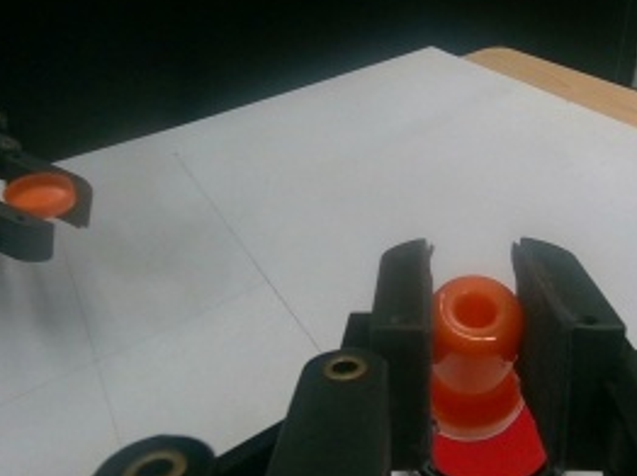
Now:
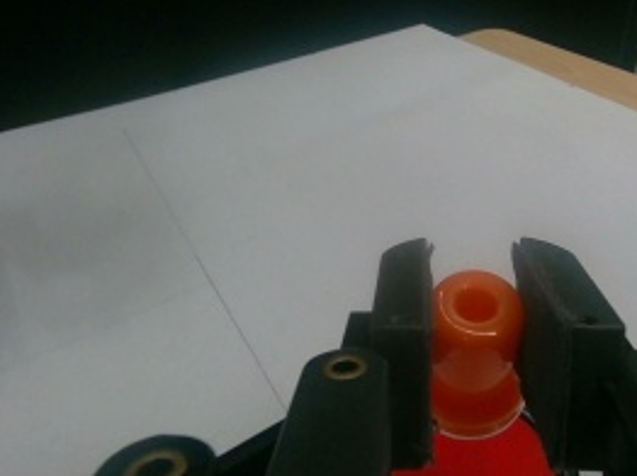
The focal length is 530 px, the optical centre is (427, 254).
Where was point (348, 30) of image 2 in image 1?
[363, 53]
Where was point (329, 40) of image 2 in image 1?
[346, 62]
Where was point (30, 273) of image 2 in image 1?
[116, 278]
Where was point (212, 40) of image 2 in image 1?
[243, 68]
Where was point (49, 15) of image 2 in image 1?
[106, 55]
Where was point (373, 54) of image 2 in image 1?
[388, 77]
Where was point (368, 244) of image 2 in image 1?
hidden
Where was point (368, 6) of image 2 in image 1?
[380, 29]
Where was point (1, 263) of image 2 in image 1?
[91, 270]
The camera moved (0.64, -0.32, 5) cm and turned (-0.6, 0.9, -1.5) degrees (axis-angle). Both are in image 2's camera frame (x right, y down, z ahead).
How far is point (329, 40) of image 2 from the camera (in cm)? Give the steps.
In image 1: (346, 62)
Lens distortion: small
Without the rotation = (346, 62) rotated by (0.6, -0.9, 1.5) degrees = (342, 53)
Disparity in x = 342 − 329 = 13 px
Pixels from centre = 342 − 427 = -85 px
Depth = (focal length × move right − pixels from centre × move ahead) ÷ disparity = (530 × 0.64 − (-85) × 5) ÷ 13 = (339.2 − (-425)) ÷ 13 = 764.2 ÷ 13 = 58.8 cm
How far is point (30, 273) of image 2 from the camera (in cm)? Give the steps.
In image 1: (116, 278)
Lens distortion: small
Without the rotation = (116, 278) rotated by (0.6, -0.9, 1.5) degrees = (104, 264)
Disparity in x = 104 − 30 = 74 px
Pixels from centre = 104 − 427 = -323 px
Depth = (focal length × move right − pixels from centre × move ahead) ÷ disparity = (530 × 0.64 − (-323) × 5) ÷ 74 = (339.2 − (-1615)) ÷ 74 = 1954.2 ÷ 74 = 26.4 cm
